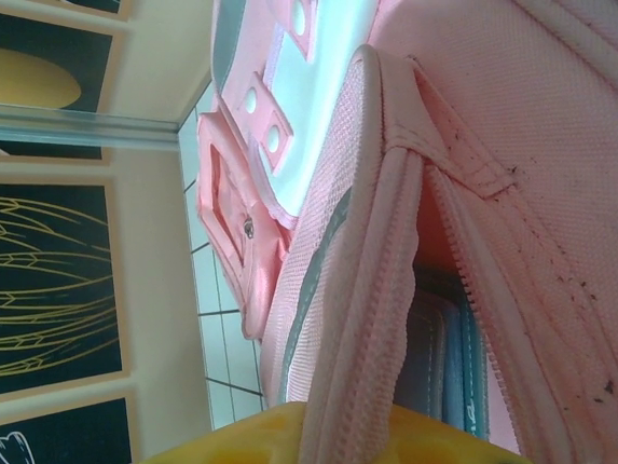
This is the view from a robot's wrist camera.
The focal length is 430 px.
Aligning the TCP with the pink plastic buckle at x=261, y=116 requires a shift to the left.
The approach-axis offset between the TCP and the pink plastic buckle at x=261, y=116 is 6.2 in.
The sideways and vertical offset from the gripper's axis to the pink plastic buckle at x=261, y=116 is 1.3 in left and 1.7 in up.
